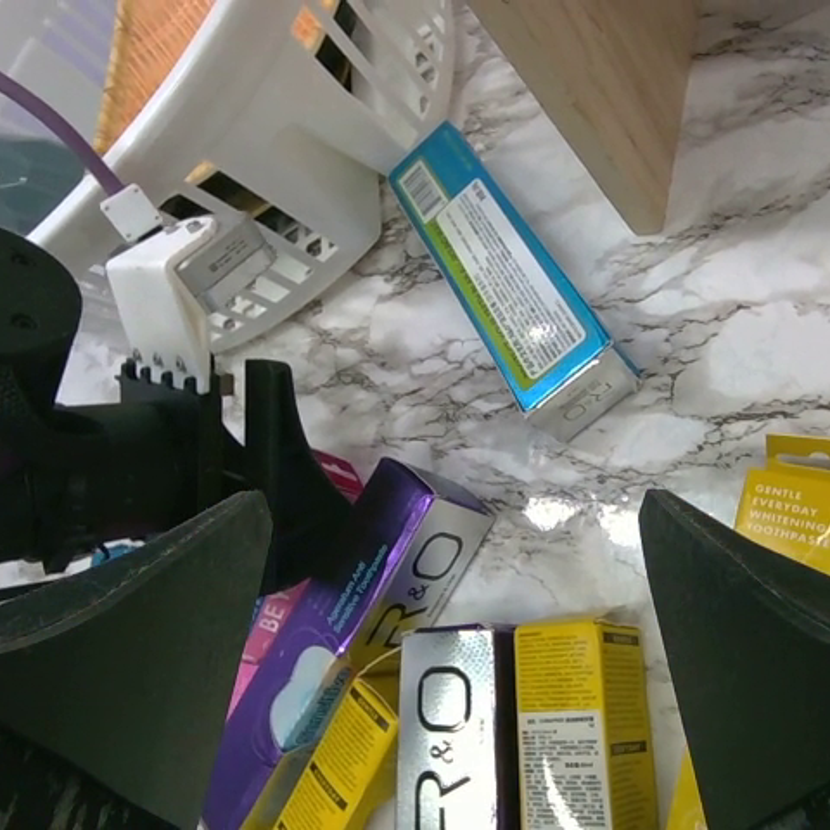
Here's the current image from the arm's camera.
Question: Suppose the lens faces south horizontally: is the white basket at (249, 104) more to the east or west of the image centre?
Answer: east

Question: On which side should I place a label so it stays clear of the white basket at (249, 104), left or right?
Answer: right

